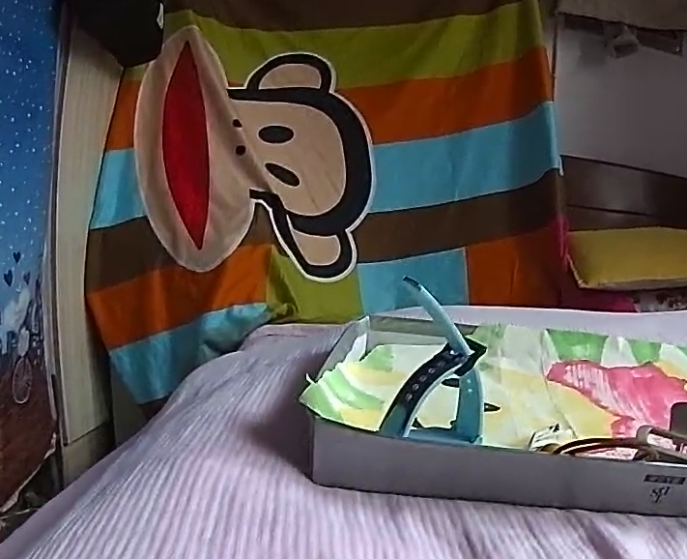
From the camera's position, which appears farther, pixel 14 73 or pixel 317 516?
pixel 14 73

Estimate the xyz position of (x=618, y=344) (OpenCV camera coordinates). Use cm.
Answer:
(24.5, 4.9, 49.1)

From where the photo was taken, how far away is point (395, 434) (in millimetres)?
275

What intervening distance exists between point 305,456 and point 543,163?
4.713 feet

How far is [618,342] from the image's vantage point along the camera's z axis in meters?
0.49

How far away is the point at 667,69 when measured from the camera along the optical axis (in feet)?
5.74

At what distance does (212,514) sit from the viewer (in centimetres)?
22.7

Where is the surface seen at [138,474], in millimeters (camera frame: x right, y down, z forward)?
(-99, 87, 260)

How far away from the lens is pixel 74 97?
129.6 centimetres

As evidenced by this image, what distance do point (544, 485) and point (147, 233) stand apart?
1.33 m

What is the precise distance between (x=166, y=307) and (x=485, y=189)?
2.959 ft

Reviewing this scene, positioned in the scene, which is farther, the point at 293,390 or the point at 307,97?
the point at 307,97

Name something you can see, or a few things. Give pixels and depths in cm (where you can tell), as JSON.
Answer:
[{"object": "blue watch strap", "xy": [445, 390]}, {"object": "shallow grey tray", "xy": [589, 490], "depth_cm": 26.1}, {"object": "striped monkey cloth", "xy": [331, 135], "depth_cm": 168.8}, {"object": "beige hair clip", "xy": [686, 437], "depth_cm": 29.0}, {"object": "yellow pillow", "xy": [682, 258], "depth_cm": 128.9}]

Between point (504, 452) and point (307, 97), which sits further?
point (307, 97)

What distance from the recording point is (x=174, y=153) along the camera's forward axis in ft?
4.90

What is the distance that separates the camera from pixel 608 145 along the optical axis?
69.68 inches

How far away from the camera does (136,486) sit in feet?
0.80

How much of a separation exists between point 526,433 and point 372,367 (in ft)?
0.48
